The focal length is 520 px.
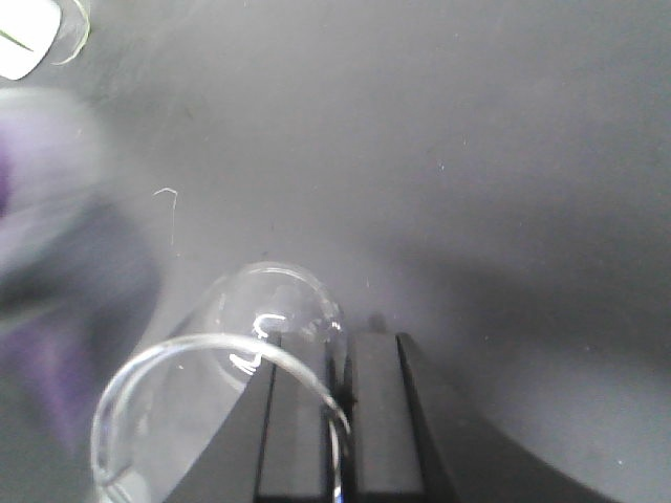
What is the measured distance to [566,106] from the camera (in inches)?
8.37

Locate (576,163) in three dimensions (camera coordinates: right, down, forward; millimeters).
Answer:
(100, -29, 217)

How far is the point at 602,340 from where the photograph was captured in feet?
0.690

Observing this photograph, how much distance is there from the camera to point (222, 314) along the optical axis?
0.222m

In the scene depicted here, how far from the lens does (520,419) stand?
217 mm

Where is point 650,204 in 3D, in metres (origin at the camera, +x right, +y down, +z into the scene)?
(0.127, -0.012, 0.209)

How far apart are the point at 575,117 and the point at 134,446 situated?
7.80 inches

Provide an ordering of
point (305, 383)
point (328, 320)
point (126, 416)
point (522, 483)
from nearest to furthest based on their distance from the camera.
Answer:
point (522, 483), point (305, 383), point (126, 416), point (328, 320)

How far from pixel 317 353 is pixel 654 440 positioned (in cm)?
16.6

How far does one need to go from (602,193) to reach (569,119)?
33 millimetres

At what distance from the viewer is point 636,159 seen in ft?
0.691

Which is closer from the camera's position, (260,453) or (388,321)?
(260,453)

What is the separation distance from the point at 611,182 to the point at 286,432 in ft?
0.611

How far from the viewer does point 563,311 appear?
0.215 m

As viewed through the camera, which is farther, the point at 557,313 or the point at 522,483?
the point at 557,313

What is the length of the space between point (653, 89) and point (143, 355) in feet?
0.684

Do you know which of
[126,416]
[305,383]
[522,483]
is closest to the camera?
[522,483]

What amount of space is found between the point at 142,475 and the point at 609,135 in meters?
0.206

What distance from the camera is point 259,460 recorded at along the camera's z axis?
0.074 m

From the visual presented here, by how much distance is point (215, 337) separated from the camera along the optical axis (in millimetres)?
150

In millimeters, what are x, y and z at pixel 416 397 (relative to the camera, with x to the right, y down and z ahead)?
(14, 27, 87)

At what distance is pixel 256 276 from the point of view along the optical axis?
0.222 m

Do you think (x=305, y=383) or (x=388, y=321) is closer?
(x=305, y=383)
